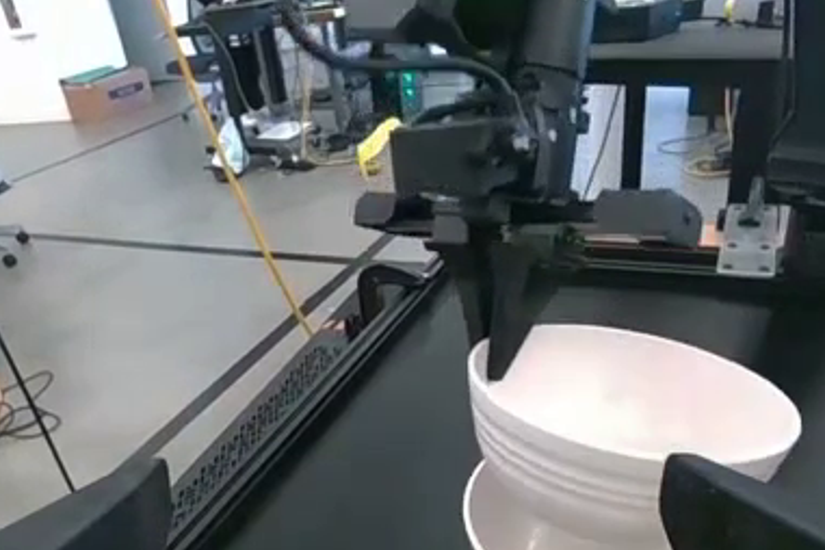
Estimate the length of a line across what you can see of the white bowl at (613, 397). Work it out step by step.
Real size ≈ 13.7 cm
Edge pixels: (476, 426), (796, 441)
Size in pixels = sqrt((796 - 476)^2 + (441 - 426)^2) = 320 px
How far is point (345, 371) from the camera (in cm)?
64.2
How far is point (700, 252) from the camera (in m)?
0.748
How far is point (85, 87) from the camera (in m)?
6.193
